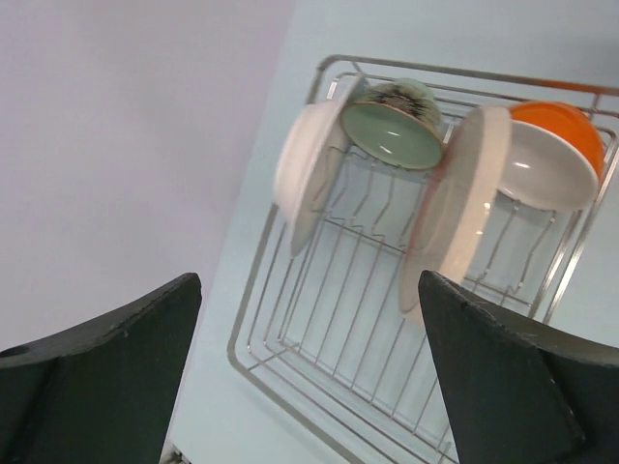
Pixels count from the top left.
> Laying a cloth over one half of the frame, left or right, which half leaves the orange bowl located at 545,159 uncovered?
left
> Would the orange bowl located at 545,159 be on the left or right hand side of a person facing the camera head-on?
left
